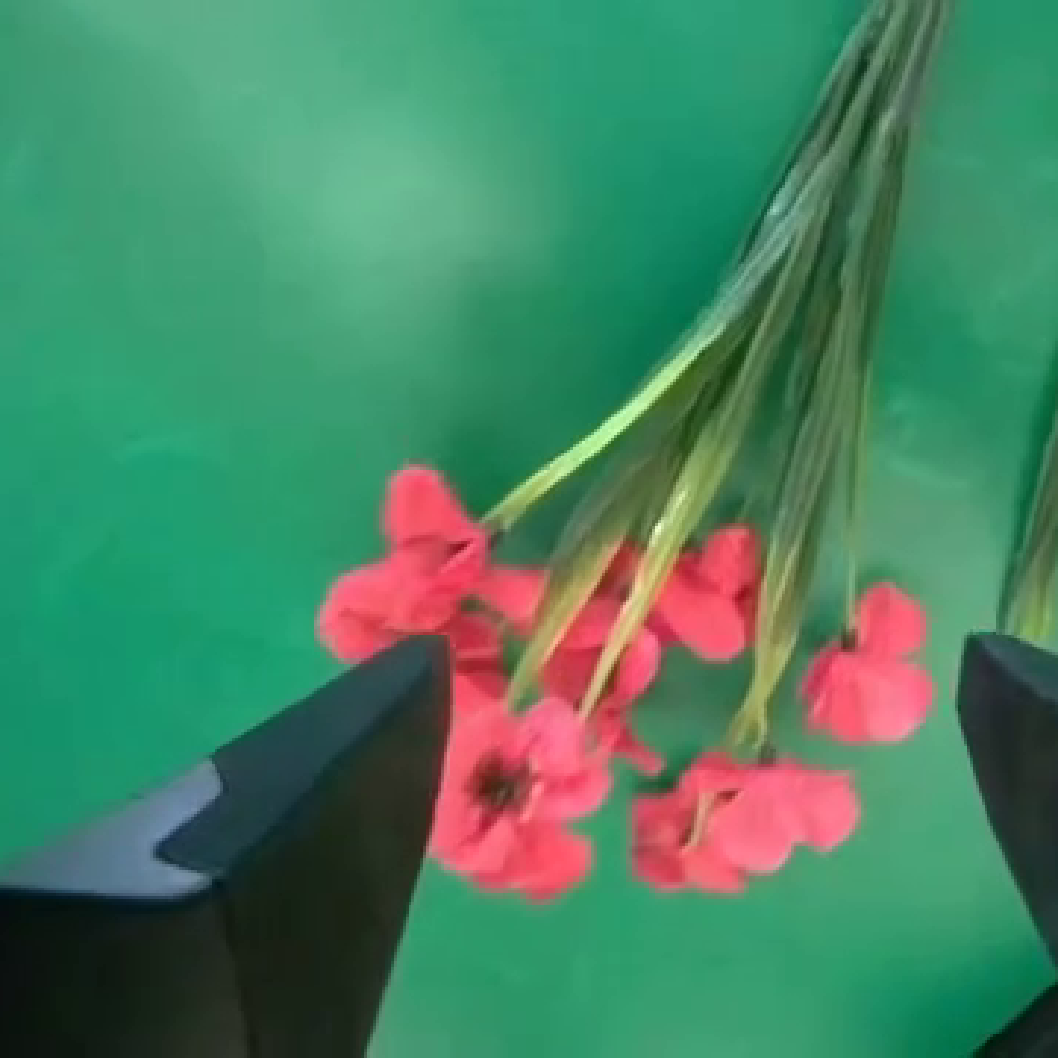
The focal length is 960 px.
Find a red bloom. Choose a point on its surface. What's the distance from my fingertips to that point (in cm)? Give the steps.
Where the fingertips would meet: pixel (730, 682), depth ≈ 10.9 cm
Red bloom: pixel (868, 692), depth ≈ 19.8 cm
Ahead = object depth − fingertip depth = 19.8 − 10.9 = 8.9 cm
Right of the fingertips ≈ 3.7 cm
Down from the fingertips ≈ 1.7 cm
Total distance = √(ahead² + right² + down²) = √(8.9² + 3.7² + 1.7²) = 9.8 cm
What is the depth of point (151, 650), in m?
0.231
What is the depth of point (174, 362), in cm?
20.7
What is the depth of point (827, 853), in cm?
23.6
